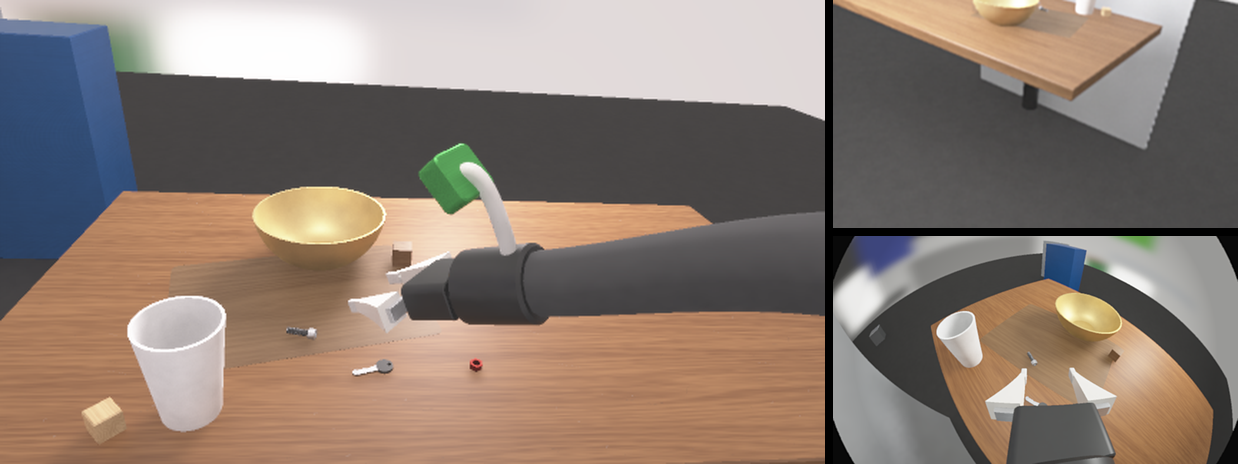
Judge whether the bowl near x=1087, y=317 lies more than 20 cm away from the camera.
yes

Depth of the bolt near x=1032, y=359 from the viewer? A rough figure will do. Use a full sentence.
From the lens, the bolt near x=1032, y=359 is about 28 cm away.

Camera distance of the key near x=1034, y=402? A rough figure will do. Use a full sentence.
The range from the camera to the key near x=1034, y=402 is 23 cm.

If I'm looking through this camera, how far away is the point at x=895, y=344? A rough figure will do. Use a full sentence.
The point at x=895, y=344 is at a depth of 118 cm.

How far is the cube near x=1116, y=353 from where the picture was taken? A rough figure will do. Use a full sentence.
The cube near x=1116, y=353 appears at a camera distance of 28 cm.

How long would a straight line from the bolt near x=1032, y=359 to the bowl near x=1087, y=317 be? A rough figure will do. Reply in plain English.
Straight-line distance, the bolt near x=1032, y=359 to the bowl near x=1087, y=317: 24 cm.

